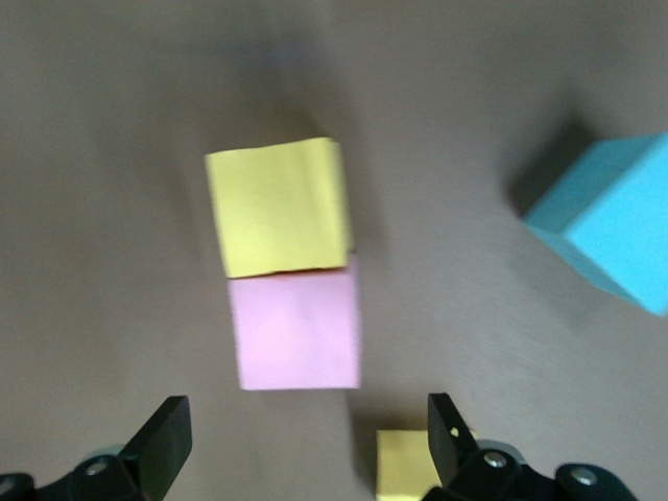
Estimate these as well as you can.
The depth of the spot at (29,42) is 24.7 centimeters.
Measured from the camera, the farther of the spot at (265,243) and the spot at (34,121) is the spot at (34,121).
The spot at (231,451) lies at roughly 28.6 centimeters from the camera.
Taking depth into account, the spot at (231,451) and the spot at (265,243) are 17.6 centimeters apart.
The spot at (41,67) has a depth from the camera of 24.9 centimeters.
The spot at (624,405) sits 25.4 centimeters from the camera.
